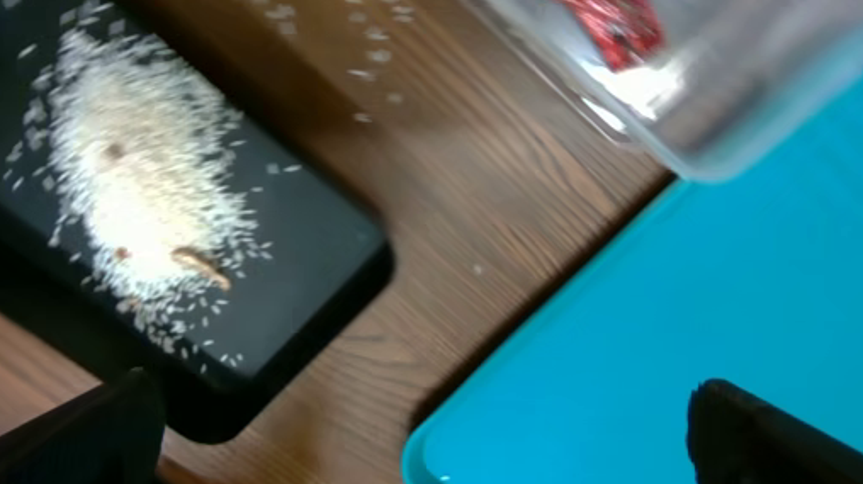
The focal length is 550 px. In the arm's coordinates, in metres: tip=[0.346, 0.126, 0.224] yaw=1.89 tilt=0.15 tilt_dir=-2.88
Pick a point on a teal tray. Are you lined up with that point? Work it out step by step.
Teal tray: at (778, 286)
Where the gripper would land: (425, 141)
Offset right in the image ~ 0.222 m
Offset up in the image ~ -0.089 m
Image right, in the arm's axes = (cos(yaw), sin(yaw)) = (cos(1.89), sin(1.89)) = (-0.314, 0.949)
Image up, in the arm's axes = (-sin(yaw), cos(yaw)) = (-0.949, -0.314)
Move = offset right * image right + offset up * image up = 0.222 * (-0.314, 0.949) + (-0.089) * (-0.949, -0.314) = (0.015, 0.239) m
Goal = tip + move = (0.346, 0.126) + (0.015, 0.239) = (0.361, 0.365) m
Length of the move = sqrt(0.015**2 + 0.239**2) = 0.239 m
Lined up (within 0.02 m)? 0.239 >= 0.02, so no
